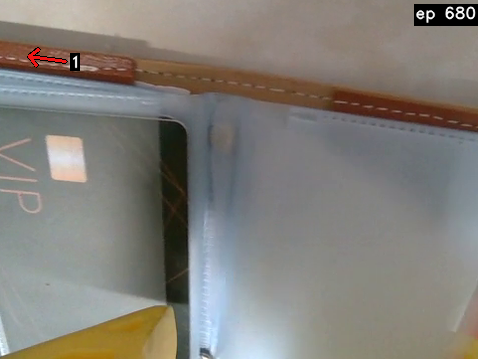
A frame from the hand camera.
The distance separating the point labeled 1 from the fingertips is 8 cm.
